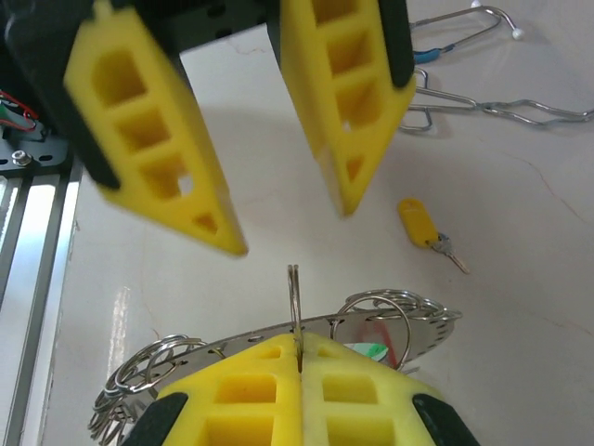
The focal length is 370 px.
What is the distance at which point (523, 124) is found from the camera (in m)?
0.373

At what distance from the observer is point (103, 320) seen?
0.247 meters

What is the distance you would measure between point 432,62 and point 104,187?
42.9 centimetres

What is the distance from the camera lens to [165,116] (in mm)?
83

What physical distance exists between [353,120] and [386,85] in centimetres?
1.6

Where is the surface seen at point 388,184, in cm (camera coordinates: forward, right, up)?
(32.2, 8.2, 3.4)

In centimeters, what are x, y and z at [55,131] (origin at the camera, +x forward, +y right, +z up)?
(32.4, -21.6, 8.2)

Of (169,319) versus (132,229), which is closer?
(169,319)

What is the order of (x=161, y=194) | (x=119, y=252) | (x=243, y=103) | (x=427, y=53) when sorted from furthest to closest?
(x=427, y=53), (x=243, y=103), (x=119, y=252), (x=161, y=194)

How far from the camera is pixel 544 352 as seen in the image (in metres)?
0.251

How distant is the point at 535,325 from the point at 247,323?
207mm

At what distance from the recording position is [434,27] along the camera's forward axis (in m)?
0.459

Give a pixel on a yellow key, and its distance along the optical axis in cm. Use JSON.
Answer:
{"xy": [422, 225], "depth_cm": 29.4}

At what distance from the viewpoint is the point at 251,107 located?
0.364 metres

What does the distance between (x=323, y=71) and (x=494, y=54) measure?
17.85 inches

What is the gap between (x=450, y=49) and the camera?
432mm

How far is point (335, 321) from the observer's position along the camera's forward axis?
102 mm
